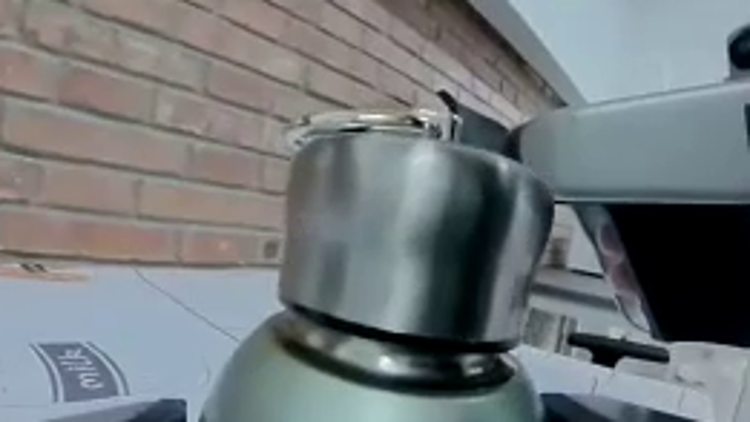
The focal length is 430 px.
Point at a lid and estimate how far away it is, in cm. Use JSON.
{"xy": [415, 222], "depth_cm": 7.3}
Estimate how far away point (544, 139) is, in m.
0.097
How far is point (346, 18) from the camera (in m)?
0.776
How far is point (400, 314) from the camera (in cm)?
7.4
